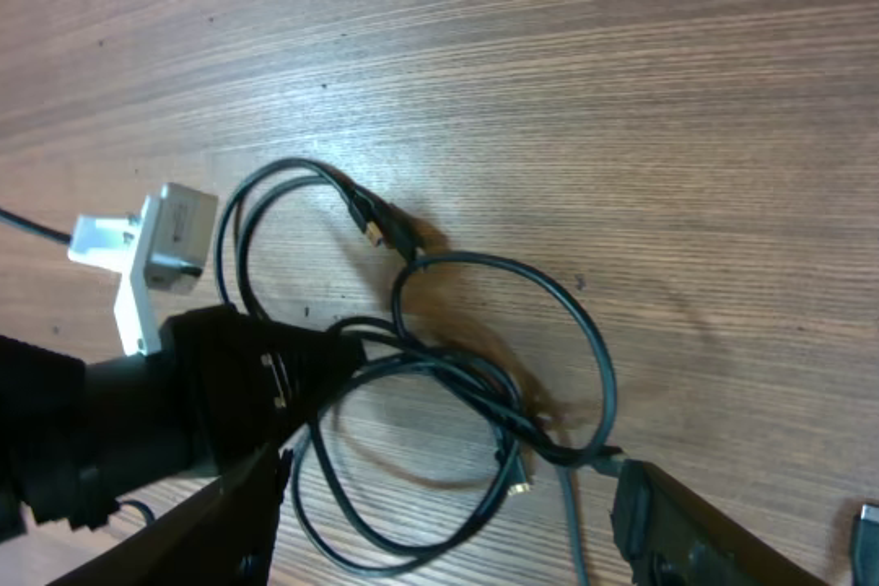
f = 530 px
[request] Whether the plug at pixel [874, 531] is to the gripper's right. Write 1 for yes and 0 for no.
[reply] 1
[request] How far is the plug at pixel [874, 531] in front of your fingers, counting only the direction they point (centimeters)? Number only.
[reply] 10.4
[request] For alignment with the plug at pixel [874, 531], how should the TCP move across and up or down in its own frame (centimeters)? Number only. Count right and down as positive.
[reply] (19.4, 13.1)
